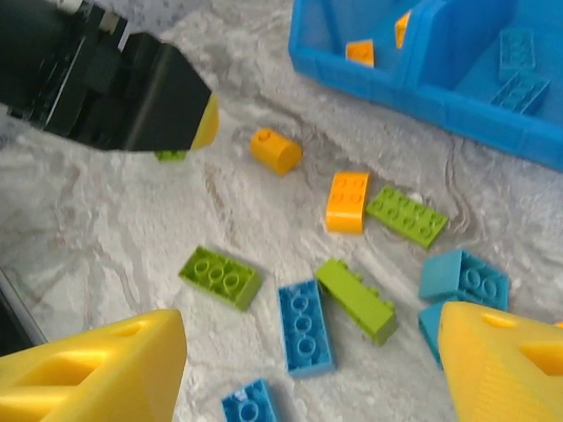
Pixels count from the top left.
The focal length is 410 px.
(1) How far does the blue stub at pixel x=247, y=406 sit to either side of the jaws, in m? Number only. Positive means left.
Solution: +0.040
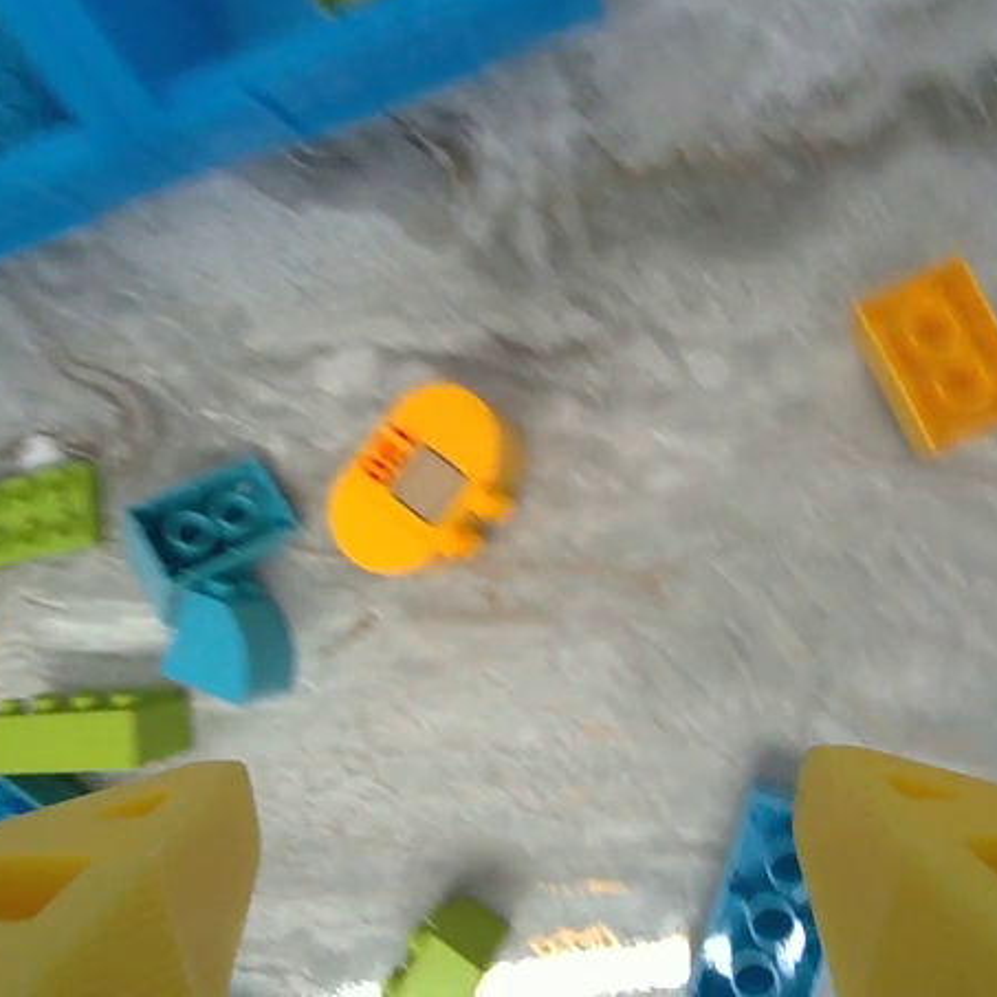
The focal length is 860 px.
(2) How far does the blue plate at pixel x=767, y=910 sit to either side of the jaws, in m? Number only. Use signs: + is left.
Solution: -0.070
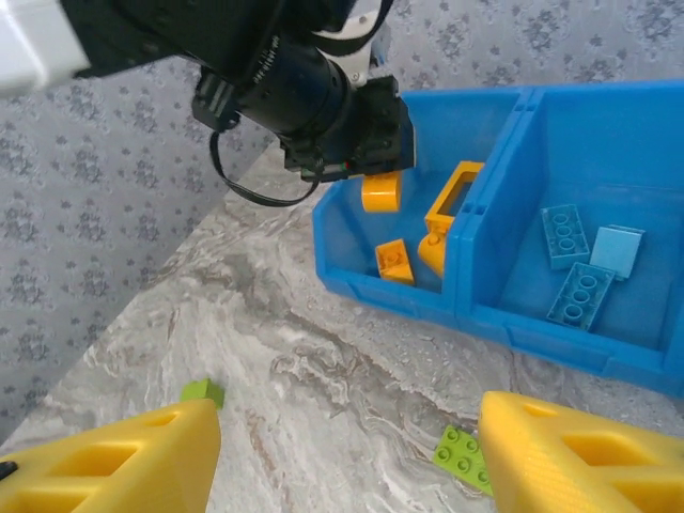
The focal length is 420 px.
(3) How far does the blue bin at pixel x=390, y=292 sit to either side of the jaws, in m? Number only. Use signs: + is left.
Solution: -0.043
